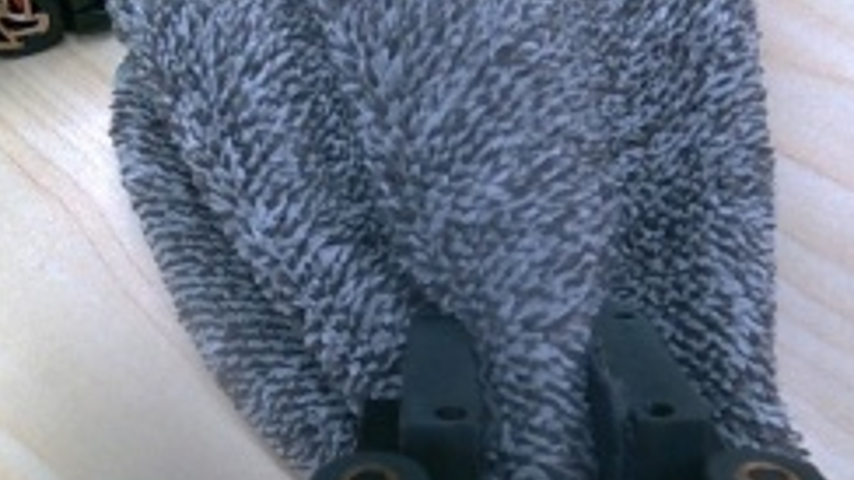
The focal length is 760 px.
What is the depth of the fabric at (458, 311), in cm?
9.8
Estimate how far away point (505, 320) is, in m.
0.09
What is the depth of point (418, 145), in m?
0.09
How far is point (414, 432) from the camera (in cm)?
7.3
